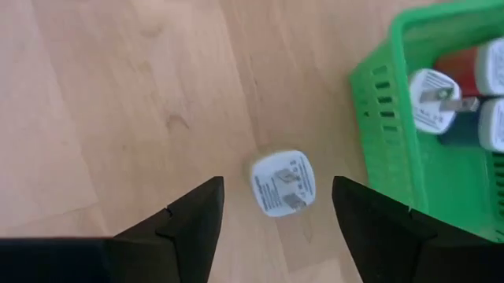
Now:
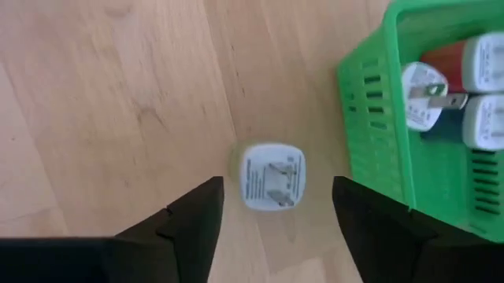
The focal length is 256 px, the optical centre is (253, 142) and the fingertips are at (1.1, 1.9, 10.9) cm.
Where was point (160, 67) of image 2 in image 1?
[187, 78]
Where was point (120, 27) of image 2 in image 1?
[152, 45]
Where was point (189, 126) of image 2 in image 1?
[212, 132]
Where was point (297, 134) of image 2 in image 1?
[315, 137]
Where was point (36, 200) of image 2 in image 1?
[81, 198]
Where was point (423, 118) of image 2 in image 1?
[435, 121]
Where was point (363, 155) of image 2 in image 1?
[377, 157]
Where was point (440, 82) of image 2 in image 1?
[452, 86]
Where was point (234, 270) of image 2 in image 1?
[254, 268]
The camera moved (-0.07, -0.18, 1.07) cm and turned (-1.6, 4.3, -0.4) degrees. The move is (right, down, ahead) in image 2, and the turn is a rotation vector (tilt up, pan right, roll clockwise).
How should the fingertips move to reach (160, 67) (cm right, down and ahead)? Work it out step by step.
In image 1: (187, 78)
Lens distortion: small
Without the rotation = (187, 78) rotated by (1.6, -4.3, 0.4) degrees = (166, 68)
Disparity in x = 166 − 160 = 6 px, too small to triangulate
Depth ≈ 12.6 cm
Right of the camera = (x − centre x) × depth / focal length = (160 − 253) × 12.6 / 256 = -4.6 cm
Down from the camera = (y − centre y) × depth / focal length = (67 − 142) × 12.6 / 256 = -3.7 cm
From the fingertips = (right, down, depth) − fingertips = (-4.6, -3.7, 12.6) − (1.1, 1.9, 10.9) = (-5.7, -5.6, 1.7) cm
Is that point where the fingertips would close? no
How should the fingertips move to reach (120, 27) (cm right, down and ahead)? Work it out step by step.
In image 1: (152, 45)
Lens distortion: small
Without the rotation = (152, 45) rotated by (1.6, -4.3, 0.4) degrees = (129, 32)
Disparity in x = 129 − 120 = 9 px, too small to triangulate
Depth ≈ 11.9 cm
Right of the camera = (x − centre x) × depth / focal length = (120 − 253) × 11.9 / 256 = -6.2 cm
Down from the camera = (y − centre y) × depth / focal length = (27 − 142) × 11.9 / 256 = -5.3 cm
From the fingertips = (right, down, depth) − fingertips = (-6.2, -5.3, 11.9) − (1.1, 1.9, 10.9) = (-7.3, -7.2, 1.0) cm
Is that point where the fingertips would close? no
